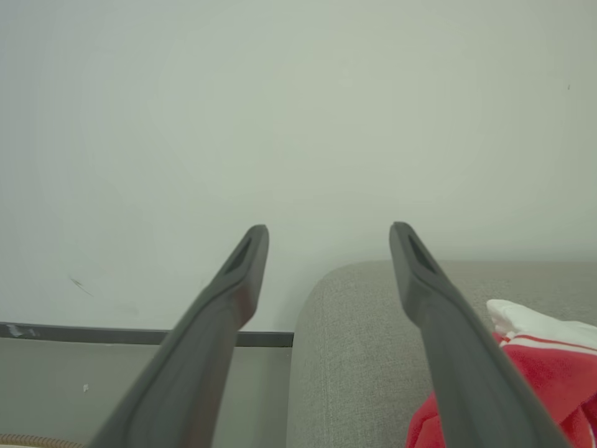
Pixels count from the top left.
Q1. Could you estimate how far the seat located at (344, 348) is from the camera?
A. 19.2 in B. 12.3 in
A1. B

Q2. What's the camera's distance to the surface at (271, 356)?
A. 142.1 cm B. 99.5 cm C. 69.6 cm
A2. C

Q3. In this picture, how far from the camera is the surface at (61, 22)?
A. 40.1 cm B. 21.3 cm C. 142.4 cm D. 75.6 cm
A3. A

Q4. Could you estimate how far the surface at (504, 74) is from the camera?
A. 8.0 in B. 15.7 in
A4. B

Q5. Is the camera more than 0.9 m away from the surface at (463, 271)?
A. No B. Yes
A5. A

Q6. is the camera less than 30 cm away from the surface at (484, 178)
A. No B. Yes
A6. A

